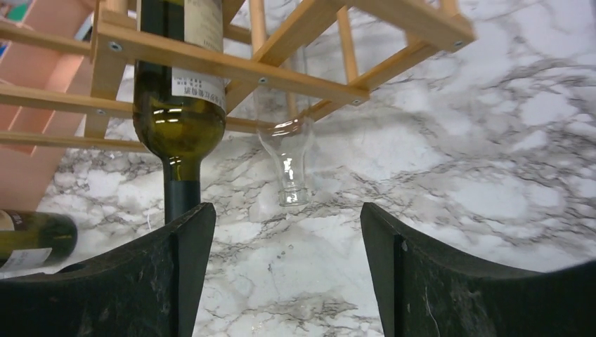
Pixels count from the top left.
Q: Could you check if the bottle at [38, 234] is to the left or right of the wine rack at [437, 28] in this image?
A: left
Q: Would carrying the bottle to the wine rack at [437, 28] move it farther from the camera or closer to the camera?
A: closer
Q: As the frame is displayed, does the bottle sit down or up from the wine rack at [437, 28]?
A: down
